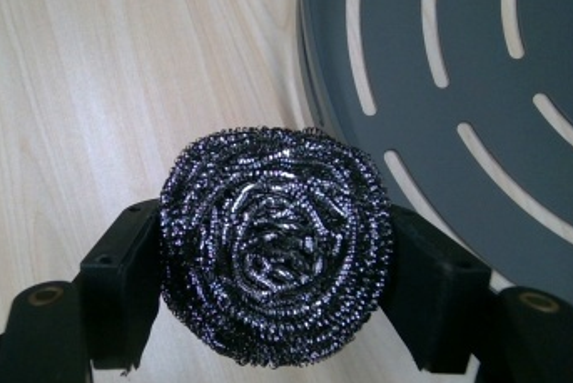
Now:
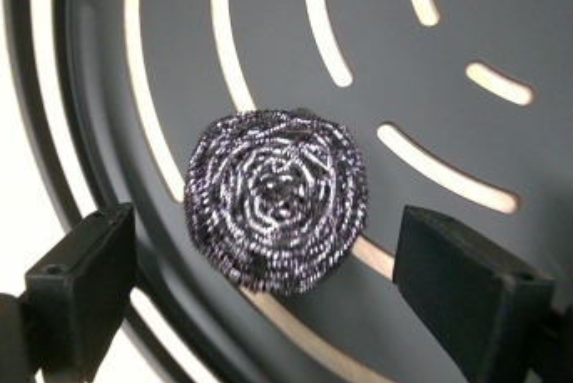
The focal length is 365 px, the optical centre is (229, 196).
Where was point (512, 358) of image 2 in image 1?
on the gripper
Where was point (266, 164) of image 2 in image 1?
moved
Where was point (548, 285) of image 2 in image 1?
on the gripper
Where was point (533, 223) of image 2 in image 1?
out of view
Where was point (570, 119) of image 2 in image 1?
out of view
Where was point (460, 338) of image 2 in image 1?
on the gripper
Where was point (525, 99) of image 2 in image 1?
out of view
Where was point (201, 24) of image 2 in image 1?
out of view
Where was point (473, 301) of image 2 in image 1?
on the gripper
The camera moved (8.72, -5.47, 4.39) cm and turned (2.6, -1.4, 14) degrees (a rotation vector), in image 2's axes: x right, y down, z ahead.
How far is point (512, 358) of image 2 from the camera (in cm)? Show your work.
Match in image 1: it moves with the camera, so can't triangulate
Estimated depth ≈ 6.5 cm
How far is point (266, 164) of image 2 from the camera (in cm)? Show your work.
Match in image 1: it moved, so can't triangulate
Estimated depth ≈ 10.7 cm
